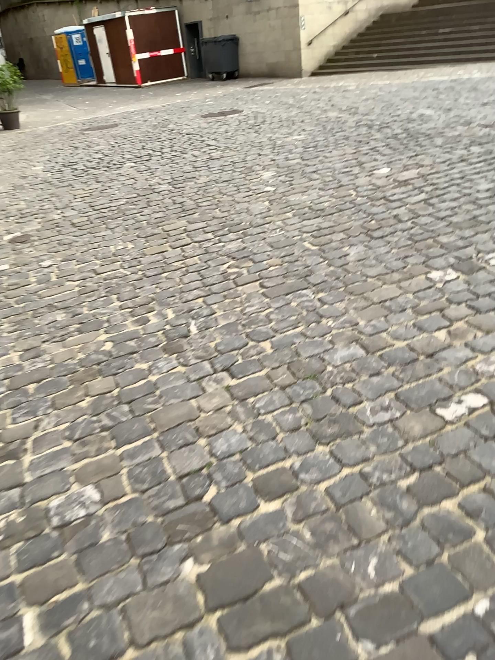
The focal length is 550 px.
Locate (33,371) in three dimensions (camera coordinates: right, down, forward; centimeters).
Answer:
(-102, 20, 261)

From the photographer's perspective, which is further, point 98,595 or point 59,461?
point 59,461

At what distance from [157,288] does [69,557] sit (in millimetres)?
1836

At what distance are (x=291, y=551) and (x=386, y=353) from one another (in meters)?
1.08

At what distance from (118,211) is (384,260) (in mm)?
2693

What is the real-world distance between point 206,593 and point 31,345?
179cm

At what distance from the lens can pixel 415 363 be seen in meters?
2.29

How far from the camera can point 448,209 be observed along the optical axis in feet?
12.5

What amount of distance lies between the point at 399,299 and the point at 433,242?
2.52ft

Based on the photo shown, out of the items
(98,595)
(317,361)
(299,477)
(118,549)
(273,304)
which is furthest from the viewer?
(273,304)

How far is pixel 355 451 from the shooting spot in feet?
6.22

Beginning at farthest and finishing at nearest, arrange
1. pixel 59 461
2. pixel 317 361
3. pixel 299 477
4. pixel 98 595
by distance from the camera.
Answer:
1. pixel 317 361
2. pixel 59 461
3. pixel 299 477
4. pixel 98 595

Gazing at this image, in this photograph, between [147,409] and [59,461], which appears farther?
[147,409]

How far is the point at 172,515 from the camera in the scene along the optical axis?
175 cm

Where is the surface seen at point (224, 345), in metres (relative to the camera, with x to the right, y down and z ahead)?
(-0.11, 0.08, 2.59)

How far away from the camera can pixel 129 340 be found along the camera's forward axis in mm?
2750

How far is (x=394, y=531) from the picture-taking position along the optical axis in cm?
159

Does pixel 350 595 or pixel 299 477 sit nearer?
pixel 350 595

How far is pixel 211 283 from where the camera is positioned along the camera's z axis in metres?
3.21

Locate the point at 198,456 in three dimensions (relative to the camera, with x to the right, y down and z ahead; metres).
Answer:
(-0.18, 0.46, 1.97)

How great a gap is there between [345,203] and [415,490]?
2.93 m

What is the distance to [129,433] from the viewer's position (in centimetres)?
213

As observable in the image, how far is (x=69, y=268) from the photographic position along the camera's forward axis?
3.76 m
